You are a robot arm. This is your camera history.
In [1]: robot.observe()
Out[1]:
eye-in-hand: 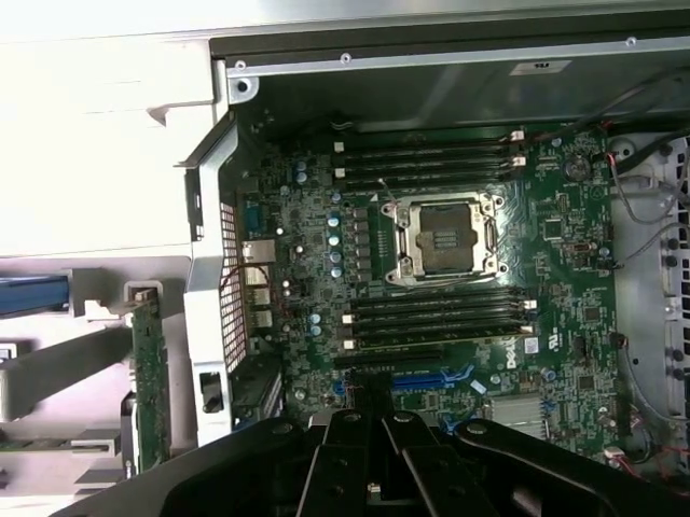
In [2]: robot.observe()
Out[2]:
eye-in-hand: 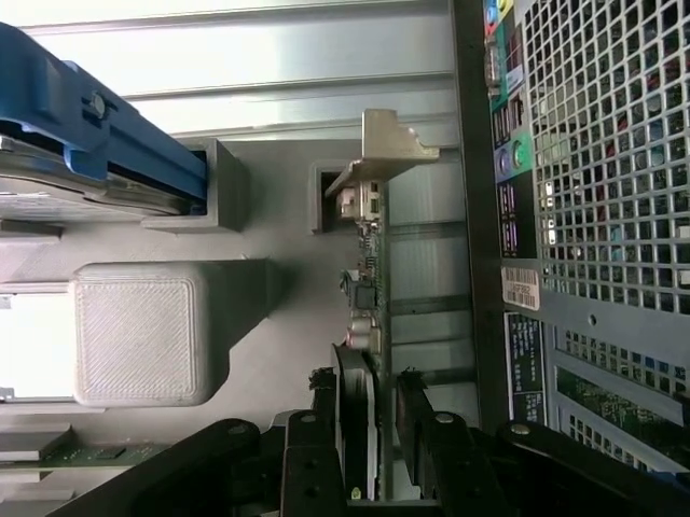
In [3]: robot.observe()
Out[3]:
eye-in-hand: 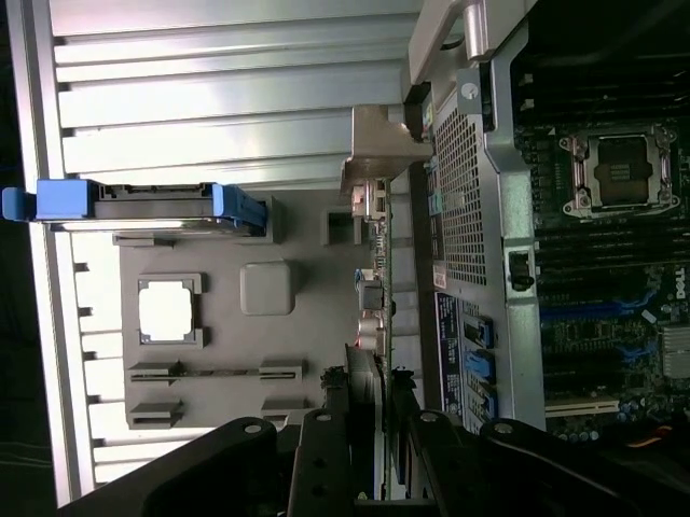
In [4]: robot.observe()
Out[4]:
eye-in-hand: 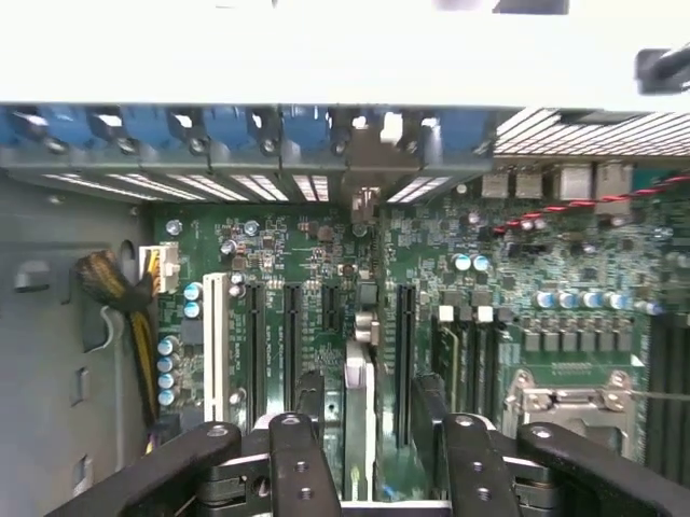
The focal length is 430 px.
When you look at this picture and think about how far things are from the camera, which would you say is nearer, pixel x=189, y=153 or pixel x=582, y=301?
pixel x=189, y=153
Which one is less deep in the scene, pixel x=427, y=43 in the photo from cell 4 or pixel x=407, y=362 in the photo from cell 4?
pixel x=427, y=43 in the photo from cell 4
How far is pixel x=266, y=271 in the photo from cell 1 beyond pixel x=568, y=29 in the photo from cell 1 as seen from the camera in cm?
11.6 centimeters
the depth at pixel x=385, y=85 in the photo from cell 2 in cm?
22.3 centimeters
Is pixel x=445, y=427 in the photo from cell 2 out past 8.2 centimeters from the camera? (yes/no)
yes
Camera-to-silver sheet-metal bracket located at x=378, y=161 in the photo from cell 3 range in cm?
13.2 centimeters
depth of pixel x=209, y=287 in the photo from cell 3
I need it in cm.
37.2 centimeters
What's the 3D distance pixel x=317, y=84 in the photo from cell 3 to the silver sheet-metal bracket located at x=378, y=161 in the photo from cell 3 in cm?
27.3 centimeters
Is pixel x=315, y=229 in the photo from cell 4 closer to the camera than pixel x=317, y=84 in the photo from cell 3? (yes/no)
yes
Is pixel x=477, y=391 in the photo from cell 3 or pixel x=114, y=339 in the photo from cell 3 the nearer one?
pixel x=477, y=391 in the photo from cell 3
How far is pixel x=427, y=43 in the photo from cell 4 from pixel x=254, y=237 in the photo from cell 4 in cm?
16.5 centimeters
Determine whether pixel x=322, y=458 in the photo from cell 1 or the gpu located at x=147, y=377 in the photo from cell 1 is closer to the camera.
pixel x=322, y=458 in the photo from cell 1
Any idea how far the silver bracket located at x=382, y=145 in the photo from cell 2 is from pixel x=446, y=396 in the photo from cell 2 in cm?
16.8 centimeters
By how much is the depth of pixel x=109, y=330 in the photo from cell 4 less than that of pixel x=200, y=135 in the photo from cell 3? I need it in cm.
18.7 centimeters
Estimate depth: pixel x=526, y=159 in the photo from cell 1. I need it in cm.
35.0 centimeters
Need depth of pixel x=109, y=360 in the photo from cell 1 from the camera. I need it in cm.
34.5 centimeters
